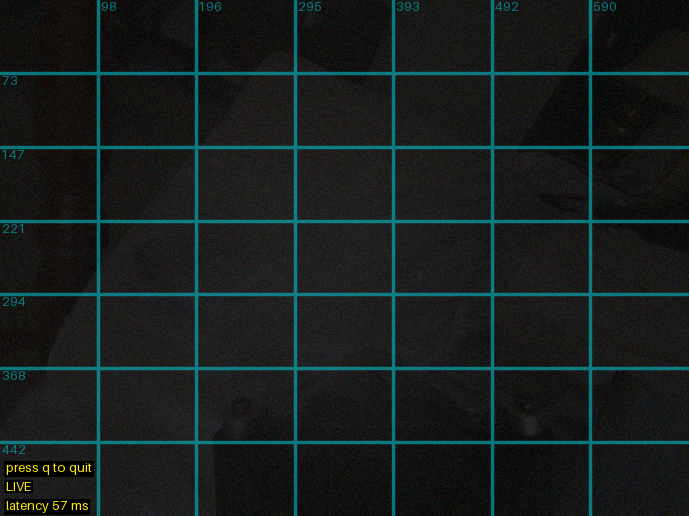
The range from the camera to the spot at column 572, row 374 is 63.0 cm.
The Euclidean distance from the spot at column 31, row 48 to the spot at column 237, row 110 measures 207.3 cm.
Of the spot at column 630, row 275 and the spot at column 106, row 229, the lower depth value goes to the spot at column 106, row 229.
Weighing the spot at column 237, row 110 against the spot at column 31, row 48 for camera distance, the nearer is the spot at column 237, row 110.
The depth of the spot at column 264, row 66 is 135.3 cm.
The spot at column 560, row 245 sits 103.2 cm from the camera.
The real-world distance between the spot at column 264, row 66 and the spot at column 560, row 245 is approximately 103.3 cm.
